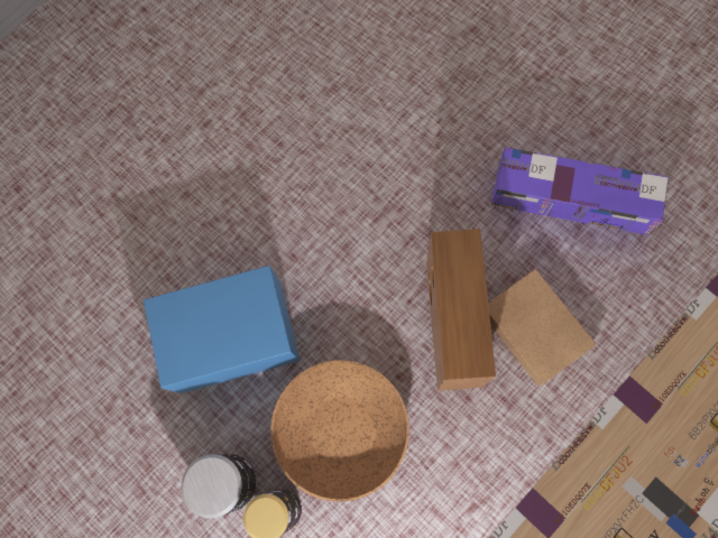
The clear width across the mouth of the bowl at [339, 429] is 6.7 inches.
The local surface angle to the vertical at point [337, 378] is 43 degrees.
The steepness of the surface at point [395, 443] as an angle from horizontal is 52 degrees.
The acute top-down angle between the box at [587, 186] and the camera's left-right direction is 12 degrees.
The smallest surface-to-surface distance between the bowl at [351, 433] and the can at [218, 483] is 1.6 inches.
